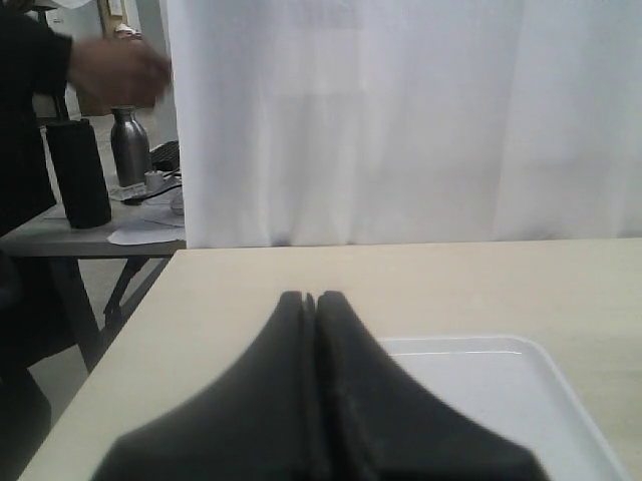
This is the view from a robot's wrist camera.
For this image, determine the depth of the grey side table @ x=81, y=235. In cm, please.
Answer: 82.6 cm
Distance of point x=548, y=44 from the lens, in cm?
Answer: 58.7 cm
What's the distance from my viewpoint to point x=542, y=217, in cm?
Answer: 67.8 cm
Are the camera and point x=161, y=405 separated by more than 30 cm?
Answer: yes
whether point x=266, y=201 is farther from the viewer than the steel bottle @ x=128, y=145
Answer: no
